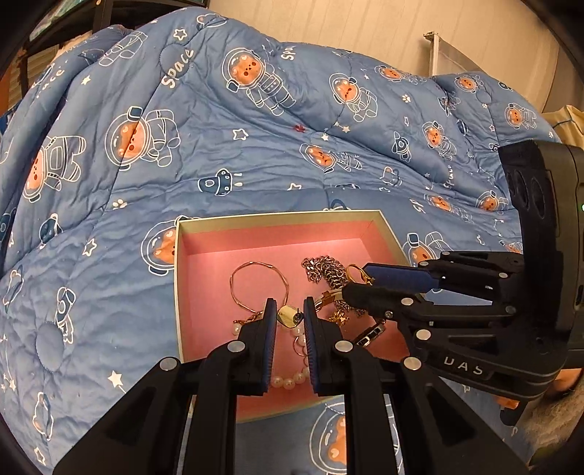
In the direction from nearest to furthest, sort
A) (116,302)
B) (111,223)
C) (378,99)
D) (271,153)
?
1. (116,302)
2. (111,223)
3. (271,153)
4. (378,99)

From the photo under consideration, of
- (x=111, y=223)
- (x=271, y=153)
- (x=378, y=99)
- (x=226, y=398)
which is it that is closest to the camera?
(x=226, y=398)

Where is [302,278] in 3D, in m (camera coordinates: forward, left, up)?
(0.212, -0.011, -0.031)

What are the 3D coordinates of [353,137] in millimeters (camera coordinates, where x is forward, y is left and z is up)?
(374, -117, 205)

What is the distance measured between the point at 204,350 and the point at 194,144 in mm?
256

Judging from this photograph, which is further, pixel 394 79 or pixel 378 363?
pixel 394 79

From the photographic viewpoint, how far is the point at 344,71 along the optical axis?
0.325 metres

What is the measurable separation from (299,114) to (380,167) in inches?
7.17

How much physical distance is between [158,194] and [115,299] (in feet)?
0.473

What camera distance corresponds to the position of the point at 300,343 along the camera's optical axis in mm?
174

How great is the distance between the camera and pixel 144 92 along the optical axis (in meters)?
0.185

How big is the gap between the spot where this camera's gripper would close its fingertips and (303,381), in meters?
0.076

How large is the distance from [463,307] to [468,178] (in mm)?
501

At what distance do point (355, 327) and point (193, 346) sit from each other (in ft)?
0.462

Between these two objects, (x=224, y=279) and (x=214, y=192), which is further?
(x=214, y=192)

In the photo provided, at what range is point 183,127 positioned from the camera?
0.812 ft

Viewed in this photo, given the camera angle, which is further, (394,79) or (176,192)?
(394,79)

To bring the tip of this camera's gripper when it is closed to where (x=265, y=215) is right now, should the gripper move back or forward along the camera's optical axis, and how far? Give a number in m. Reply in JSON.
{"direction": "forward", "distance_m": 0.055}

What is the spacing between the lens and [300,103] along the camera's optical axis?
1.040 ft

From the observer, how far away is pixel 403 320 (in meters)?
0.104

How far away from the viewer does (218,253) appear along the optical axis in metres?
0.208

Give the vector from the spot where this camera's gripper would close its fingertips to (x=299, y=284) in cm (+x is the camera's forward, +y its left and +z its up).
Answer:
(7.7, -0.8, -0.1)

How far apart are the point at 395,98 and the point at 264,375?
1.698 ft

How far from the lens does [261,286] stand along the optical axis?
0.198 meters

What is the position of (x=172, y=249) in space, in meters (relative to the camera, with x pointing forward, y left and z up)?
(0.200, 0.118, -0.003)

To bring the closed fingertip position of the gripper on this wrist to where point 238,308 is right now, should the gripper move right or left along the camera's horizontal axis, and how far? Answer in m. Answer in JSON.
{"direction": "left", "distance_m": 0.044}

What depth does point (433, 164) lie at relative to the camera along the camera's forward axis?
0.399 m
